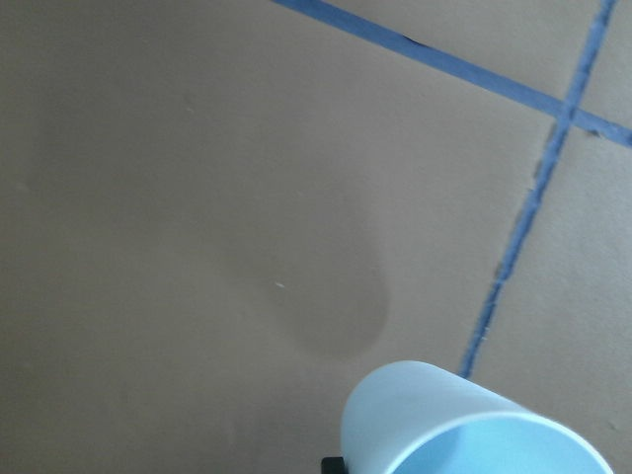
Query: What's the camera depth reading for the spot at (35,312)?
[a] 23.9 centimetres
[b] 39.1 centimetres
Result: a
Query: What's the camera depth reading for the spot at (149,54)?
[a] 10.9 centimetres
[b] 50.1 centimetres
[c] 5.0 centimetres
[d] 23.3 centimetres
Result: d
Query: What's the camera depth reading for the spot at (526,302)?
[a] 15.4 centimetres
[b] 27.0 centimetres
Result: b
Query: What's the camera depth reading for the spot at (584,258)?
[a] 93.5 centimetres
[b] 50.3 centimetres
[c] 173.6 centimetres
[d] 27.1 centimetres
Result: d
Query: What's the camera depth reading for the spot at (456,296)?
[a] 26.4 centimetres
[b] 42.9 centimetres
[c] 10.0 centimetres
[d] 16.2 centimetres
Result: a
